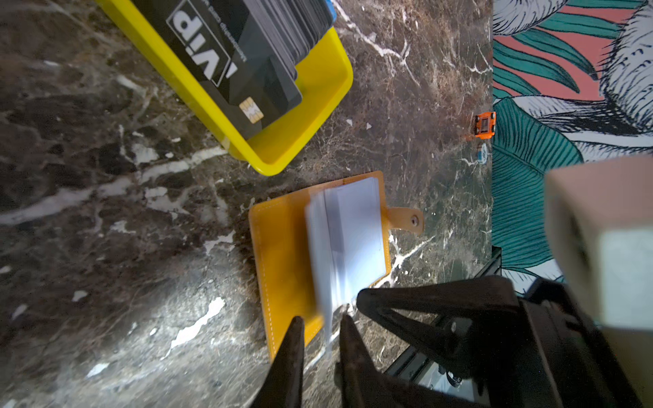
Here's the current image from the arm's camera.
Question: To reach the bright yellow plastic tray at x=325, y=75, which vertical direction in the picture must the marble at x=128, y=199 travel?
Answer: up

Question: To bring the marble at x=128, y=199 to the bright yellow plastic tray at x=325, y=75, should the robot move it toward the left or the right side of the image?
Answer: right

